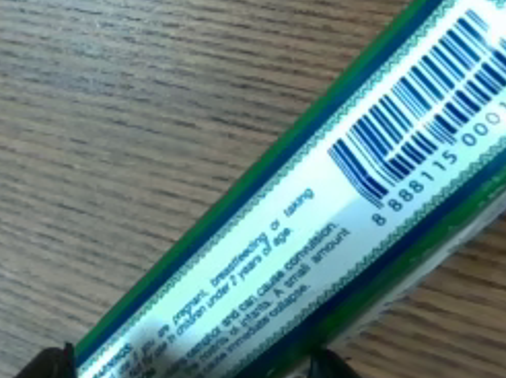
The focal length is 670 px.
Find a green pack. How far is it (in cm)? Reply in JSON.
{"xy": [494, 77], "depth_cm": 7.4}
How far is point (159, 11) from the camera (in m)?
0.126
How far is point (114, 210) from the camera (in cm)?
13.8
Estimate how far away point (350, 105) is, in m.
0.082
